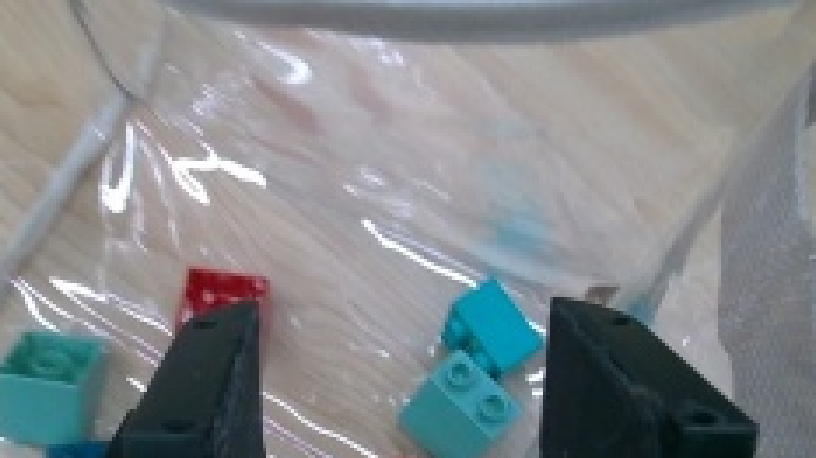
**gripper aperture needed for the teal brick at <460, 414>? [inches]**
About 1.3 inches, judging by the image.

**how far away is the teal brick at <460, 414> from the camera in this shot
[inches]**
10.5 inches or so.

